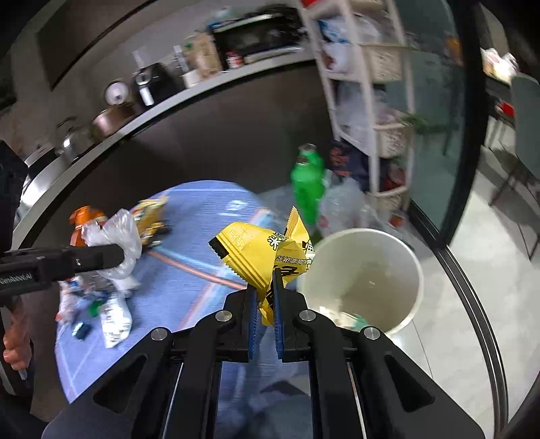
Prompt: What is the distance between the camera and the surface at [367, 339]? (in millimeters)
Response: Around 62mm.

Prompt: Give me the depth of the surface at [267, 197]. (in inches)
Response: About 51.5in.

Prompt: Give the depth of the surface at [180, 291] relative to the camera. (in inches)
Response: Somewhere near 9.8in.

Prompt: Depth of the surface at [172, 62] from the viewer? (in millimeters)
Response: Maybe 941mm.

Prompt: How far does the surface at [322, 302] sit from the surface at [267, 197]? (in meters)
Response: Straight line: 0.968m.

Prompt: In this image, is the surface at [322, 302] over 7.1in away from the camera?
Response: Yes

